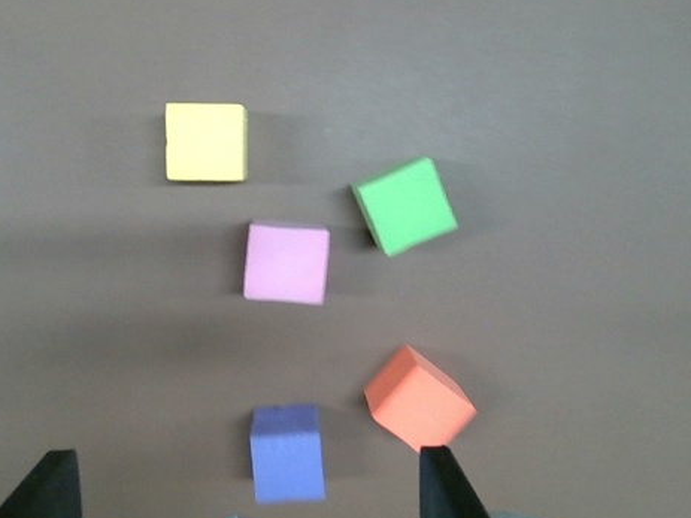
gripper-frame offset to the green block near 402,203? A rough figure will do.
right 10 cm / up 6 cm / forward 29 cm
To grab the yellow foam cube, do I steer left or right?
left
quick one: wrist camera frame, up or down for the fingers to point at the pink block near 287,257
up
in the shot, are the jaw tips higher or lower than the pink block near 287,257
lower
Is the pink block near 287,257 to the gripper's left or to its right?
right
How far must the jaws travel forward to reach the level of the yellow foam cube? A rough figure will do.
29 cm
